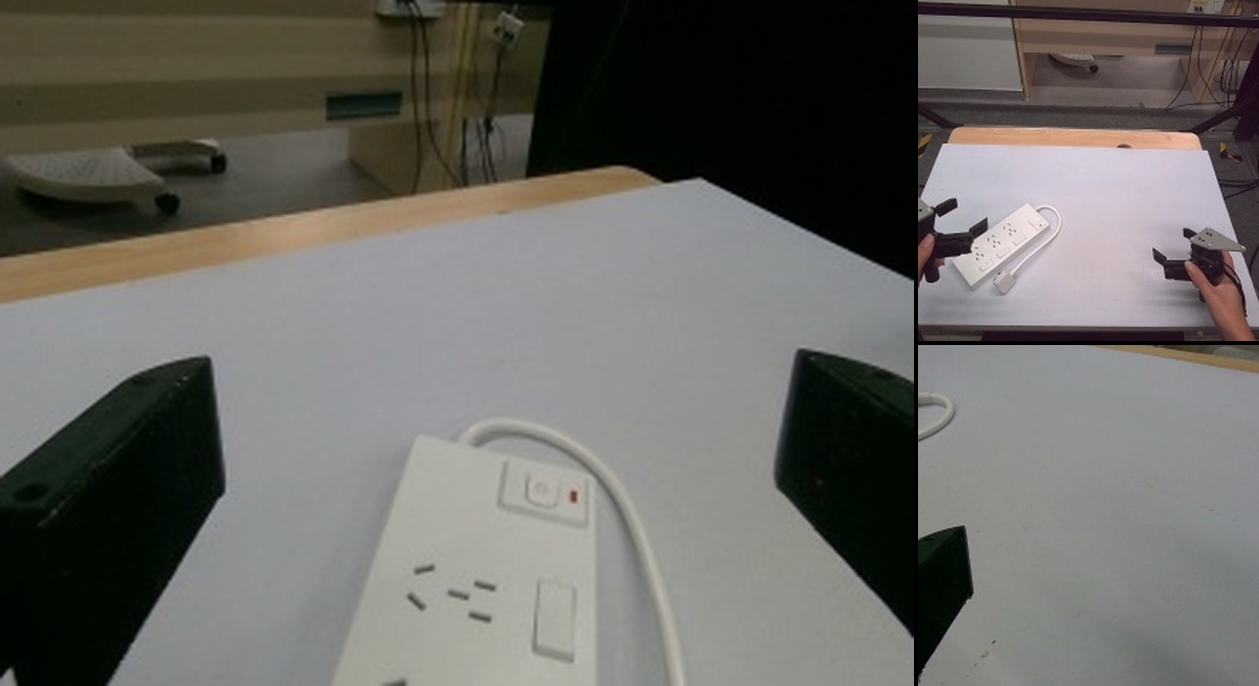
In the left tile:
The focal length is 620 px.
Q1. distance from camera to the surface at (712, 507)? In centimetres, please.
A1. The surface at (712, 507) sits about 31.1 centimetres away.

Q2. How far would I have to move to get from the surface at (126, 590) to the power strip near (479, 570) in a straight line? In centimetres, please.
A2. That's roughly 18.0 centimetres.

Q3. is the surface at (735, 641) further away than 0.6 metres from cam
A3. no

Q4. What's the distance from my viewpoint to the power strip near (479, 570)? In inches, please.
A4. Maybe 9.3 inches.

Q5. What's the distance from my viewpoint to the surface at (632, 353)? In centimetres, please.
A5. The depth is 40.9 centimetres.

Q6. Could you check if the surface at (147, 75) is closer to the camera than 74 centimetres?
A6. no

